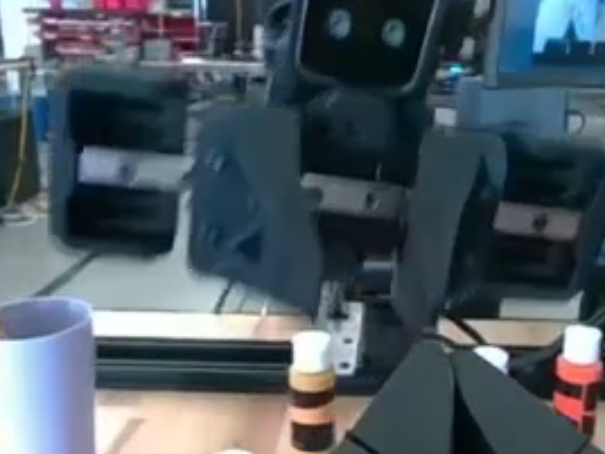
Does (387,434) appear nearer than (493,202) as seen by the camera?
Yes

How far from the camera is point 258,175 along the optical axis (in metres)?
0.216

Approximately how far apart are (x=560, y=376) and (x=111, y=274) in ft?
10.072

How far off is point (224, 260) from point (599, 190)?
0.129 m

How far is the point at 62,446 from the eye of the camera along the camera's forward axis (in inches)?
19.61

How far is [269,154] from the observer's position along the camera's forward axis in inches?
8.52

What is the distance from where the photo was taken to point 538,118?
1.085 meters

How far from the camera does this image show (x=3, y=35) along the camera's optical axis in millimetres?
4736

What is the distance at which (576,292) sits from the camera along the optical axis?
0.842ft

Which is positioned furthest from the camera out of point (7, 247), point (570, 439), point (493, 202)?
point (7, 247)

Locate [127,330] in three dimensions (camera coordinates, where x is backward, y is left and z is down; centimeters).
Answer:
(-79.2, 18.2, 11.0)

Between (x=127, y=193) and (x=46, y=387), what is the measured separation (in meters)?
0.285

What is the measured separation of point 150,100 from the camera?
232 mm

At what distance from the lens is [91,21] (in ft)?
15.501

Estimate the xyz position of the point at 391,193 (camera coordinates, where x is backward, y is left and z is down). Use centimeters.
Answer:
(-24.7, -3.1, -1.1)

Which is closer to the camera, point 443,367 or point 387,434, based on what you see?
point 387,434

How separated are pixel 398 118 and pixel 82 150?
10.2 cm

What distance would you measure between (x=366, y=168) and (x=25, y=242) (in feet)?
12.913

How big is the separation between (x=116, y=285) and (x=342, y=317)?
2.723m

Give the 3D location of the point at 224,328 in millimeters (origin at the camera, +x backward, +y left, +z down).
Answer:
(-786, 80, 108)

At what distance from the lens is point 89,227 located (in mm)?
247

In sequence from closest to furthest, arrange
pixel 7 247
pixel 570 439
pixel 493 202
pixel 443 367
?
pixel 570 439 < pixel 443 367 < pixel 493 202 < pixel 7 247
